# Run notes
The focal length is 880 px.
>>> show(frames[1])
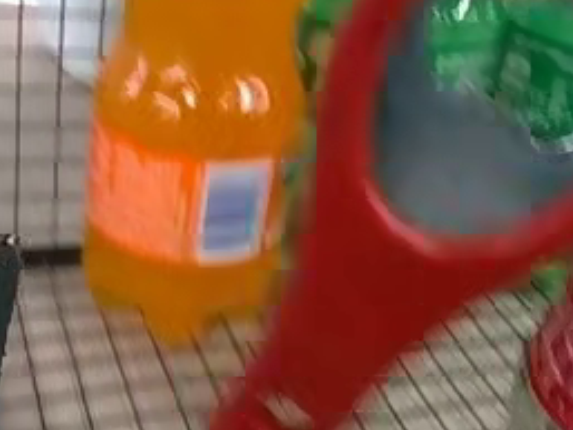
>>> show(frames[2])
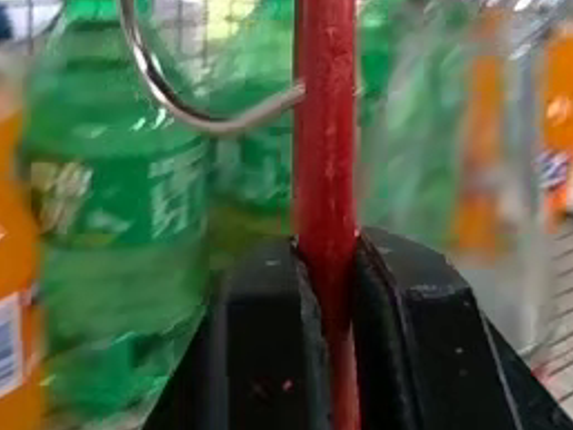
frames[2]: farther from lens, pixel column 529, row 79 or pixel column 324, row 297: Pixel column 529, row 79.
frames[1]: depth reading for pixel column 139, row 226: 26.7 centimetres.
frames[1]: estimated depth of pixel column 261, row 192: 26.4 centimetres.
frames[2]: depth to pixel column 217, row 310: 7.9 centimetres.
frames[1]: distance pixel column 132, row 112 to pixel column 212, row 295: 6.2 centimetres.
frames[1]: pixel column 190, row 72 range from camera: 24.5 centimetres.
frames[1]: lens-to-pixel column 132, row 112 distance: 25.6 centimetres.
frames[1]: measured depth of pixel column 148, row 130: 25.5 centimetres.
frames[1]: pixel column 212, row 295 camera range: 27.5 centimetres.
